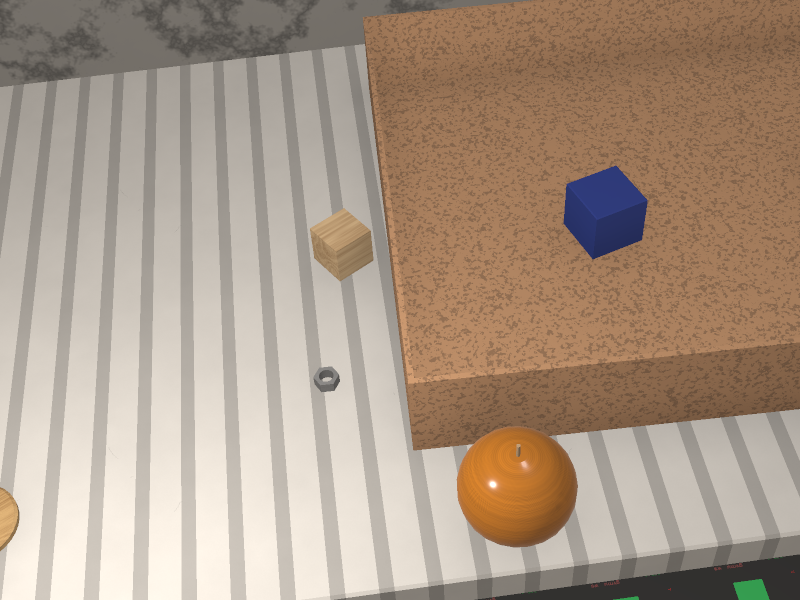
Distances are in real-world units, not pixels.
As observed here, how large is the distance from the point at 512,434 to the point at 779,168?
0.390 meters

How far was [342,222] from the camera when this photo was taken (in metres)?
0.917

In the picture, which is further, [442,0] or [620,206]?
[442,0]

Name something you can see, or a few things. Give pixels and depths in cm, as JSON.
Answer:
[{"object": "nut", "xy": [324, 374], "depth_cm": 85.7}]

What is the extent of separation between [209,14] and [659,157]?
508 millimetres

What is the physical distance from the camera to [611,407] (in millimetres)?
798

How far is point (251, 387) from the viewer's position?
0.857m

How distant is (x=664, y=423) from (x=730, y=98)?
0.357m

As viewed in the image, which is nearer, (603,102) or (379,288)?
(379,288)

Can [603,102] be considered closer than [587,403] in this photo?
No

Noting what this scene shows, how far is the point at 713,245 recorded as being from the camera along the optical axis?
36.32 inches

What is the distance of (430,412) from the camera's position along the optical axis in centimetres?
78.3

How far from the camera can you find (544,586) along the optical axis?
2.516 ft

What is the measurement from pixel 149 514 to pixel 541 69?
54.1cm

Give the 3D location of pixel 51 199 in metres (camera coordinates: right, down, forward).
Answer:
(-0.293, -0.085, 1.001)

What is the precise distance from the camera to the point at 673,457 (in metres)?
0.799

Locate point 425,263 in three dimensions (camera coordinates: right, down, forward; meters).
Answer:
(0.020, -0.028, 0.925)

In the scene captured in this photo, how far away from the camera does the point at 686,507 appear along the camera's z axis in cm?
77.3
